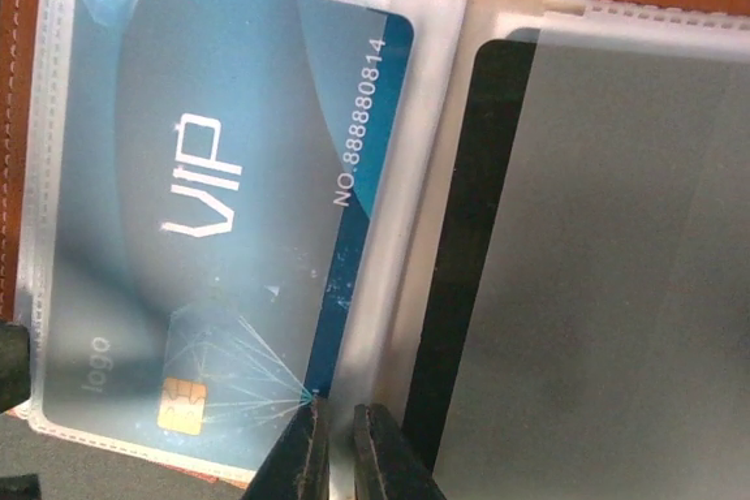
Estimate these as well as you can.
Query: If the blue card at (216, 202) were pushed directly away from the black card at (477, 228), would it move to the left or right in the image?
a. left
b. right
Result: a. left
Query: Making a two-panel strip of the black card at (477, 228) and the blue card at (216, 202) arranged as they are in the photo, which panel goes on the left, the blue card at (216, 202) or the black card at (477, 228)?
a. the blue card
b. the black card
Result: a. the blue card
